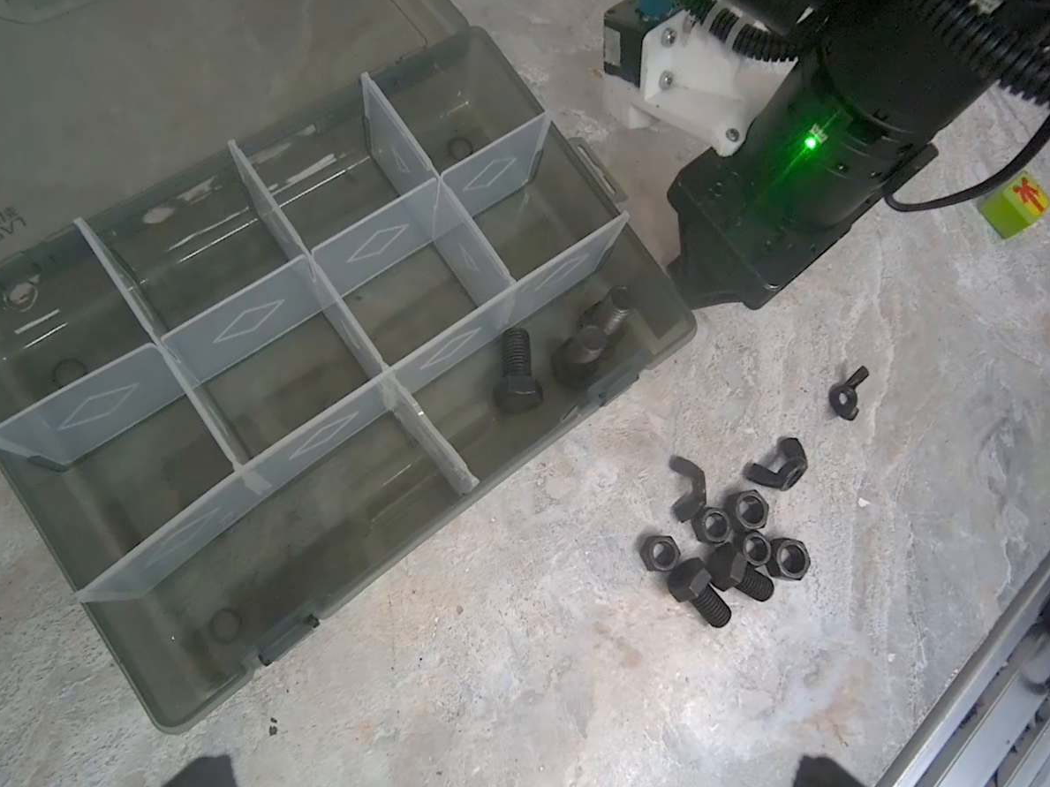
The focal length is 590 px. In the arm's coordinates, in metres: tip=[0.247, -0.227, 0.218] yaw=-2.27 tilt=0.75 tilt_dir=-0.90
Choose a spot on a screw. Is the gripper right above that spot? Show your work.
Screw: pixel (516, 392)
Where the gripper would land: (441, 665)
Gap right in the picture: about 0.034 m
Gap up in the picture: about 0.126 m
Picture right, in the arm's axes = (cos(yaw), sin(yaw)) = (cos(-2.27), sin(-2.27)) = (-0.644, -0.765)
Picture up, in the arm's axes = (-sin(yaw), cos(yaw)) = (0.765, -0.644)
Move = gap right * picture right + gap up * picture up = 0.034 * (-0.644, -0.765) + 0.126 * (0.765, -0.644) = (0.074, -0.107) m
Target = tip + move = (0.247, -0.227) + (0.074, -0.107) = (0.321, -0.334) m
Length of the move = sqrt(0.074^2 + (-0.107)^2) = 0.130 m
Lined up (within 0.02 m)? 0.130 >= 0.02, so no
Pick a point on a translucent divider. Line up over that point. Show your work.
Translucent divider: pixel (492, 175)
Where the gripper would land: (441, 665)
Gap right in the picture: about 0.018 m
Gap up in the picture: about 0.238 m
Picture right, in the arm's axes = (cos(yaw), sin(yaw)) = (cos(-2.27), sin(-2.27)) = (-0.644, -0.765)
Picture up, in the arm's axes = (-sin(yaw), cos(yaw)) = (0.765, -0.644)
Move = gap right * picture right + gap up * picture up = 0.018 * (-0.644, -0.765) + 0.238 * (0.765, -0.644) = (0.170, -0.167) m
Target = tip + move = (0.247, -0.227) + (0.170, -0.167) = (0.417, -0.394) m
Length of the move = sqrt(0.170^2 + (-0.167)^2) = 0.238 m
Lined up before moving (within 0.02 m)? 0.238 >= 0.02, so no
